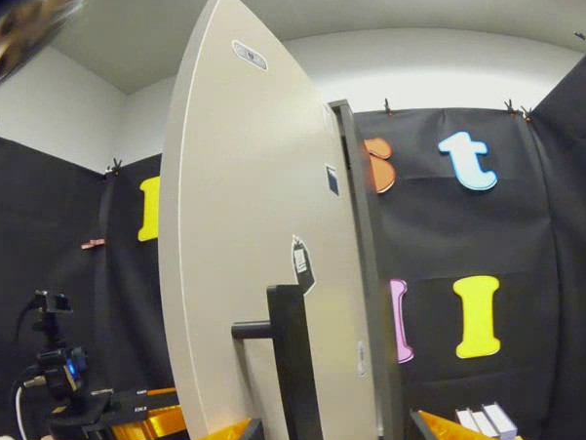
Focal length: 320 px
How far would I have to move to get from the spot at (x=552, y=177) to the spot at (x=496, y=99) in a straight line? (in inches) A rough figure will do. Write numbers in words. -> twenty inches
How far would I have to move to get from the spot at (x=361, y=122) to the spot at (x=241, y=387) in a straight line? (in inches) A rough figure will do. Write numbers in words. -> forty-four inches
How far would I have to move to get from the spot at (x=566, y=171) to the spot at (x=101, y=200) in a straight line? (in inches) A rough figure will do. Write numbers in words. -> seventy-one inches
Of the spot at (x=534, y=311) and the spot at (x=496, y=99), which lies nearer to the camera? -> the spot at (x=534, y=311)
